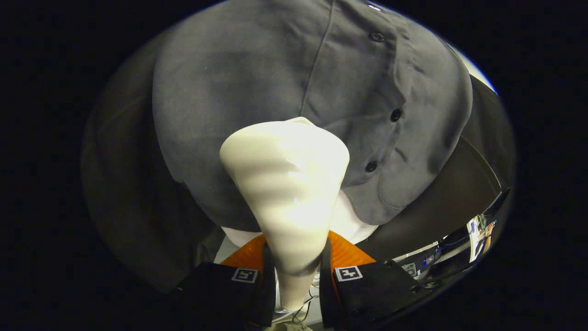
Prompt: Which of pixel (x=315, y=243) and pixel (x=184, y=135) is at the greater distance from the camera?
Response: pixel (x=184, y=135)

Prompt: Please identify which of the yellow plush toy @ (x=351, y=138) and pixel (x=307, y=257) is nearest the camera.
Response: no yellow plush toy in view

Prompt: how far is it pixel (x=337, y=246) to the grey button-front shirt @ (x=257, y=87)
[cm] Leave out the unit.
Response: 18.8

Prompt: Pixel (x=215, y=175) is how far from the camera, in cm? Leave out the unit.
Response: 16.7

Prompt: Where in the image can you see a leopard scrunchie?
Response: leopard scrunchie not found

